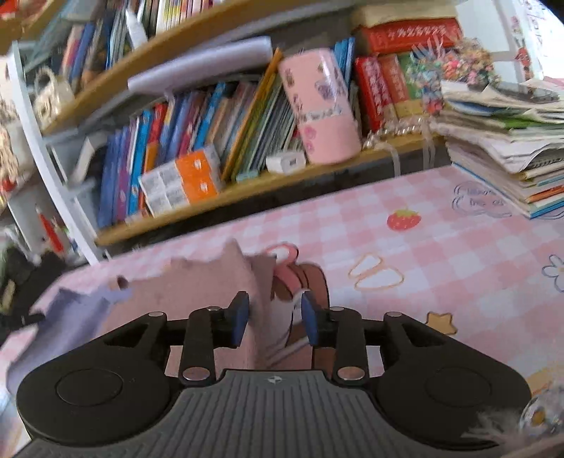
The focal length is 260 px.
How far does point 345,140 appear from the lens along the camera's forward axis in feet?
1.149

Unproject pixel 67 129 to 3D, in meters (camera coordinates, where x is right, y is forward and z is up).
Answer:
(-0.498, 0.458, 0.256)

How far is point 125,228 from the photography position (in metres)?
0.503

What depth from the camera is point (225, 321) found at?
9.3 centimetres

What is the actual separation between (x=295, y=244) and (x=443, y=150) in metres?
0.276

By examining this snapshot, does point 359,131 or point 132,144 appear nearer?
point 359,131

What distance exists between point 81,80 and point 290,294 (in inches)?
23.45

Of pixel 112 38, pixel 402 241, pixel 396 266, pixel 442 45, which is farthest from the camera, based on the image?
pixel 112 38

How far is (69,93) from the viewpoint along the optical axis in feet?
1.235

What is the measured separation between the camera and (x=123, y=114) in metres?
0.539

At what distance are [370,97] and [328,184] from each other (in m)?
0.255

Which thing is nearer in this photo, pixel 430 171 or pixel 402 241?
pixel 402 241

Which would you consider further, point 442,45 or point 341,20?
point 341,20

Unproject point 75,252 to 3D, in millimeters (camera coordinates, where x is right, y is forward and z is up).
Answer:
(-602, 644, -54)

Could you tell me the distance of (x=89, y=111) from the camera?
444 mm

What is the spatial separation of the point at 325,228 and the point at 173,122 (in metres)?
0.349

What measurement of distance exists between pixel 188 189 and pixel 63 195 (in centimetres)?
31.7

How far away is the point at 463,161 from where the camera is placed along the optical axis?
28.3cm

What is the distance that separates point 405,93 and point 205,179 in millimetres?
415

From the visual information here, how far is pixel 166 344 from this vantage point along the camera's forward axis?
78 mm

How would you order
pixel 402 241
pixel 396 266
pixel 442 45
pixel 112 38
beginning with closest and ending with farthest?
pixel 396 266 → pixel 402 241 → pixel 442 45 → pixel 112 38

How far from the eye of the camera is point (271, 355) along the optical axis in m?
0.174

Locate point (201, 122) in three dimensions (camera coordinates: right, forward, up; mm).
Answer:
(-127, 429, 201)
